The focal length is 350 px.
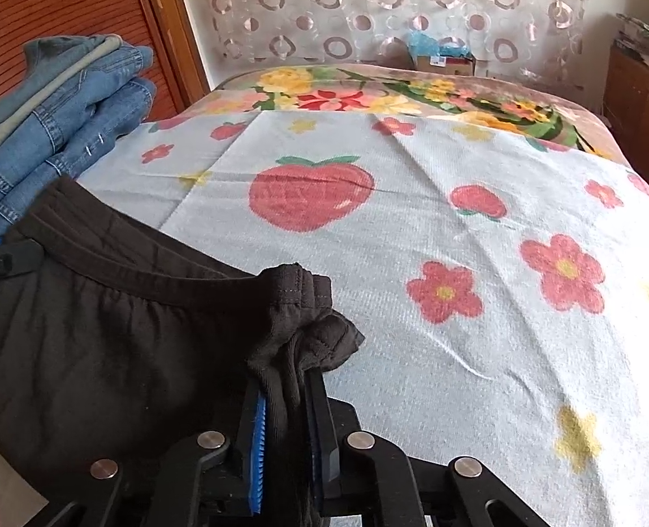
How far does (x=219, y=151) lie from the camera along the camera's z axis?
0.916ft

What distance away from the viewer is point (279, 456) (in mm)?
93

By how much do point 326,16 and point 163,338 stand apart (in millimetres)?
1938

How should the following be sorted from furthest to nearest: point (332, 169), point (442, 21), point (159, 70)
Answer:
point (442, 21)
point (159, 70)
point (332, 169)

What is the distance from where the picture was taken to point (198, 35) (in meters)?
1.74

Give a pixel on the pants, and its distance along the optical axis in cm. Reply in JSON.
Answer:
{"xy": [106, 352], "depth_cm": 13.3}

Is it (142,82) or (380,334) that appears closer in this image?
(380,334)

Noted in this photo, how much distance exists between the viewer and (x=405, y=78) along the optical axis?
1060mm

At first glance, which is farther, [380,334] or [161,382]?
[380,334]

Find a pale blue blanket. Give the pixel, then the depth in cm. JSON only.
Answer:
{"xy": [456, 239], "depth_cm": 18.2}

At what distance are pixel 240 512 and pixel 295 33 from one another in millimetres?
2063

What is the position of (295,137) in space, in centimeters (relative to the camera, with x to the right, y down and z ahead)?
(-2.2, -10.3, 27.6)

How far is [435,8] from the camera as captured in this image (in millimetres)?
1361

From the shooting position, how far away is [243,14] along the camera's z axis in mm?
1604

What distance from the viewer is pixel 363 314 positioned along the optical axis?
0.15 m

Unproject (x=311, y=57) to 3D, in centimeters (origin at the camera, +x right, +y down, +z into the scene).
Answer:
(-4.2, -115.5, 173.6)

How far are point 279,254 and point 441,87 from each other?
1.07 meters

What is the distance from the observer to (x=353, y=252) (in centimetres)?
18.1

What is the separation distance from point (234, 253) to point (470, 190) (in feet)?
0.49
